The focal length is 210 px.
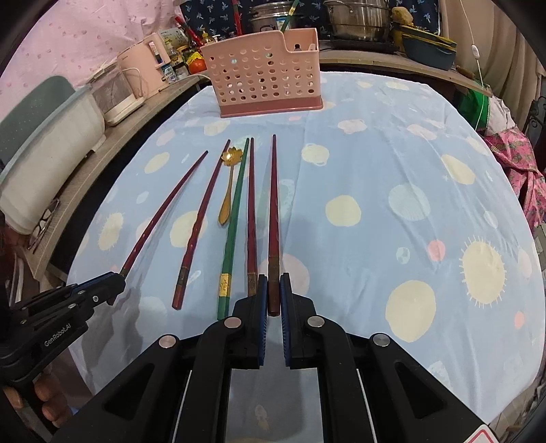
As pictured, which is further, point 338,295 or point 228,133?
point 228,133

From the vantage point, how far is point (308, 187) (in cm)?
21.0

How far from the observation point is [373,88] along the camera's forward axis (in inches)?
13.40

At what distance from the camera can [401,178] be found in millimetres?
193

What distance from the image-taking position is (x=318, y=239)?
0.176 metres

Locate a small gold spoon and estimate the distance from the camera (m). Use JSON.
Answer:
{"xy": [228, 184], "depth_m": 0.237}

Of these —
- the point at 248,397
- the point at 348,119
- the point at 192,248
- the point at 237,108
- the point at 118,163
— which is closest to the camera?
the point at 248,397

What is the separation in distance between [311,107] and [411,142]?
171 millimetres

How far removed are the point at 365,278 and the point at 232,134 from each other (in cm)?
27.2

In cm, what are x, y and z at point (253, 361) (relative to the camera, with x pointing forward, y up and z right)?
(6.2, -4.5, -0.7)

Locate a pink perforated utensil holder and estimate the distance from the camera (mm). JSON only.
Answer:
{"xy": [266, 78], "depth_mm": 273}

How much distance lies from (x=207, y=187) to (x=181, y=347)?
0.205m

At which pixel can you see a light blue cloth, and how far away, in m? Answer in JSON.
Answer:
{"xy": [392, 177], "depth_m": 0.195}

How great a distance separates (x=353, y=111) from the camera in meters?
0.283

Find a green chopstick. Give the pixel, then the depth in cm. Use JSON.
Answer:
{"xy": [234, 218], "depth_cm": 20.4}

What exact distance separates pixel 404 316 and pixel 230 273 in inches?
5.63

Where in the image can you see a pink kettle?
(143, 68)

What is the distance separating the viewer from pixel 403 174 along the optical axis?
0.640ft

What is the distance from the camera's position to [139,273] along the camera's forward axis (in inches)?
7.51

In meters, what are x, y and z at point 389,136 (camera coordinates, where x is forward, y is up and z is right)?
(0.233, 0.124, 0.153)

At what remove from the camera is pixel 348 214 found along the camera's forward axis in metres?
0.183

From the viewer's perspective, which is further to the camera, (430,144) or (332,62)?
(332,62)
